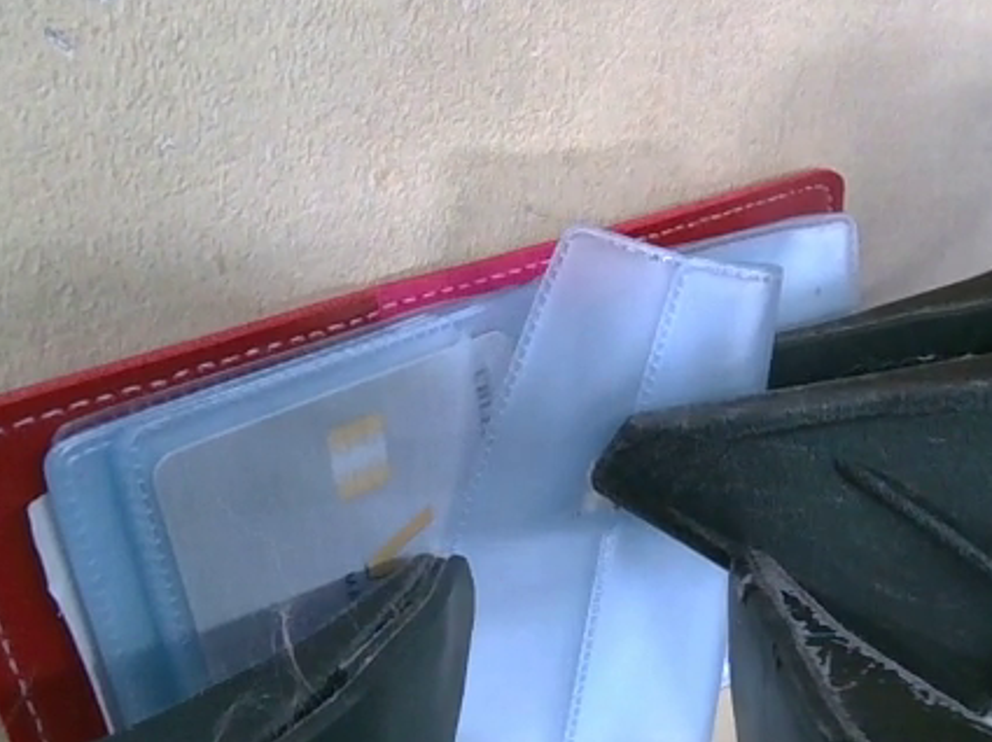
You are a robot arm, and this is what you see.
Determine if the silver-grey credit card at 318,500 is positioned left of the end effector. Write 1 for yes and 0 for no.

1

